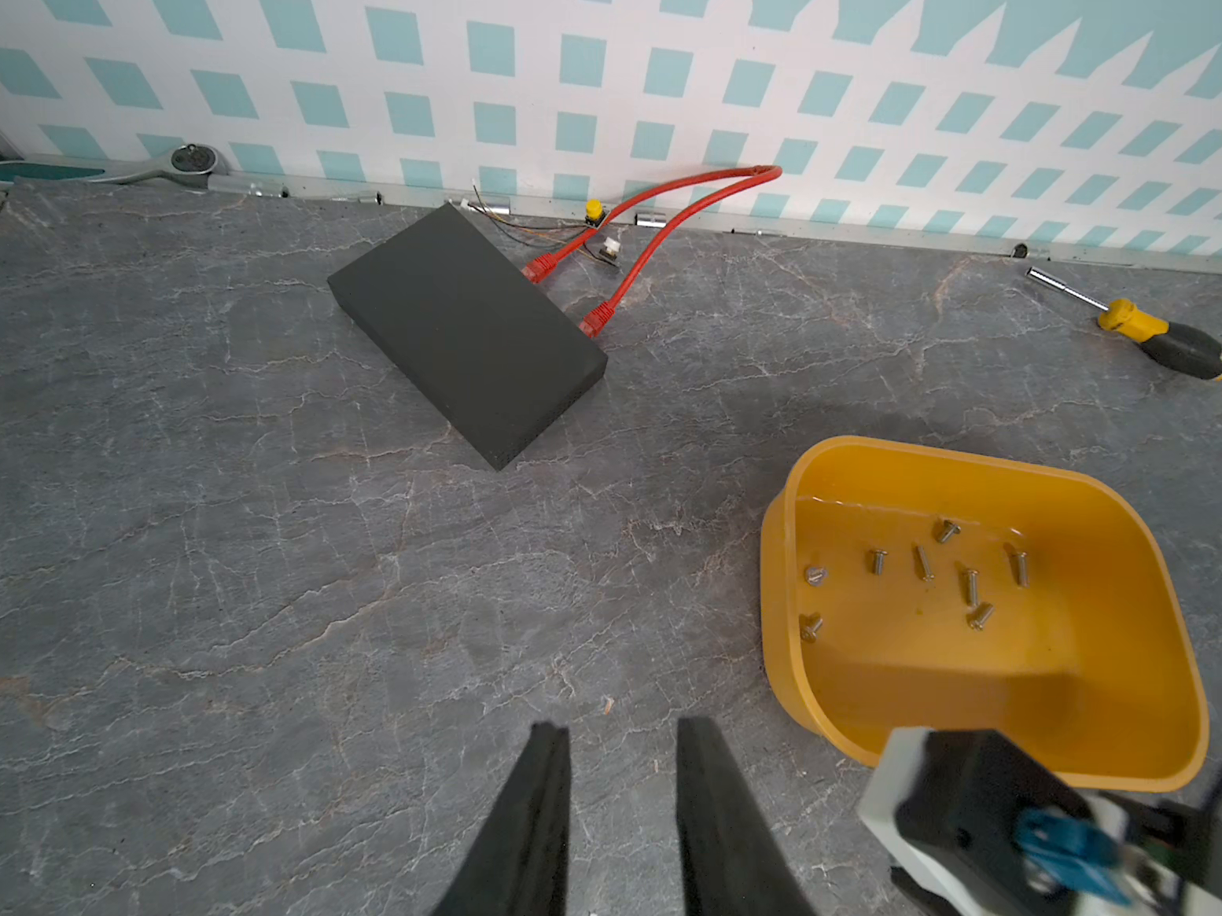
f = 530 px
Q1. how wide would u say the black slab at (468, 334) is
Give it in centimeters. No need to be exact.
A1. Just about 10 cm.

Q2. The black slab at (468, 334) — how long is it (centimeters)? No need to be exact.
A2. I'd guess 16 cm.

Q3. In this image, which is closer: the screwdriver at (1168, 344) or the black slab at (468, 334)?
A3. The black slab sits closer.

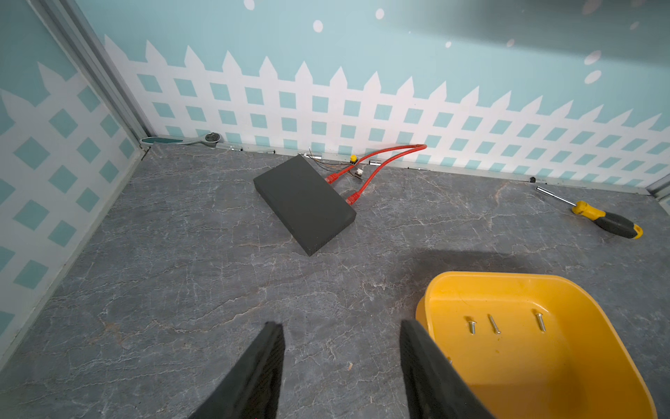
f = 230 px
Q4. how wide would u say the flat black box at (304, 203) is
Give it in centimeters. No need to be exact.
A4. Just about 10 cm.

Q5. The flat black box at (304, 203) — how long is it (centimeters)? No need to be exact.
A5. I'd guess 16 cm.

